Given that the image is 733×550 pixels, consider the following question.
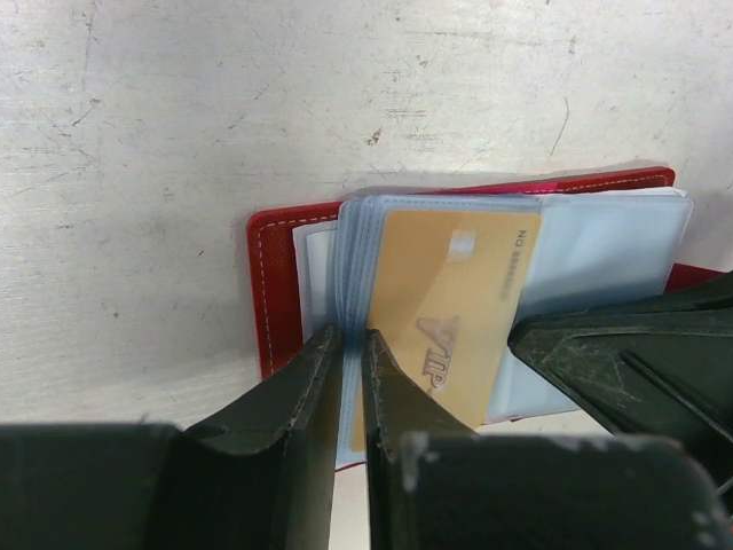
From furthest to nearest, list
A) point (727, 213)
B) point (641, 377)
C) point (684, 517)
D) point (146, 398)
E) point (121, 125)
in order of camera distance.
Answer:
point (727, 213) > point (641, 377) > point (146, 398) > point (121, 125) > point (684, 517)

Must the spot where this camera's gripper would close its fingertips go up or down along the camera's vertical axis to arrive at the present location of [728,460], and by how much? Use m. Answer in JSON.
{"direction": "down", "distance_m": 0.041}

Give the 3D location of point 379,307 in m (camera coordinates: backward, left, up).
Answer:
(-0.151, -0.004, -0.010)

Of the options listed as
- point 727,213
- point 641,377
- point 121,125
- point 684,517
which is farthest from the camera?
point 727,213

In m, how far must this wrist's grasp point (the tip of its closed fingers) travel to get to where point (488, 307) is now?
0.05

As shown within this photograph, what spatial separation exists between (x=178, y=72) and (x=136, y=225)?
38mm

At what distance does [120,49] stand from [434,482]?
4.33 inches

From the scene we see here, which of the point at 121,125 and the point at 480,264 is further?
the point at 480,264

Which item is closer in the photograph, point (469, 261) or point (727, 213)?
point (469, 261)

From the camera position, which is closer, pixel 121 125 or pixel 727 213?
pixel 121 125

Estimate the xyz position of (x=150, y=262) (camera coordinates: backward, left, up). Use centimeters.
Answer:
(-12.7, 5.6, 0.3)

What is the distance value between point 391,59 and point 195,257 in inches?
2.85

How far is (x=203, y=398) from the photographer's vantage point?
0.15 m

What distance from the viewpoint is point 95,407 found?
14.1 cm

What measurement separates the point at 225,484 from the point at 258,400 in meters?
0.04

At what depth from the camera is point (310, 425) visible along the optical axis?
8.3 cm

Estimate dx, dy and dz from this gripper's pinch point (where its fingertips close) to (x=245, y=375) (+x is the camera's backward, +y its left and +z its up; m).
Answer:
(-0.007, 0.033, -0.013)

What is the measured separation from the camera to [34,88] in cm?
10.1

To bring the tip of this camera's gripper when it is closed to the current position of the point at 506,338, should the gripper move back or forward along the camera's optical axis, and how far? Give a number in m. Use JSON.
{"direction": "forward", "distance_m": 0.027}

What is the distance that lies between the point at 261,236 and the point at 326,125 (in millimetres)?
34

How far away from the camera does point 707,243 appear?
221 millimetres

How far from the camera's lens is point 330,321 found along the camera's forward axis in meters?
0.15

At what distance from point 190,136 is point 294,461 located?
8.3 centimetres

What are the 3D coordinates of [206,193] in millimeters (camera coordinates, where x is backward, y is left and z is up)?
(-125, 40, 21)

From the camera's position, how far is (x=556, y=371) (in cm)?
17.3

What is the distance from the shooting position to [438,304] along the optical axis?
0.16 m

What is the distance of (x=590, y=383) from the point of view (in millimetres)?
172
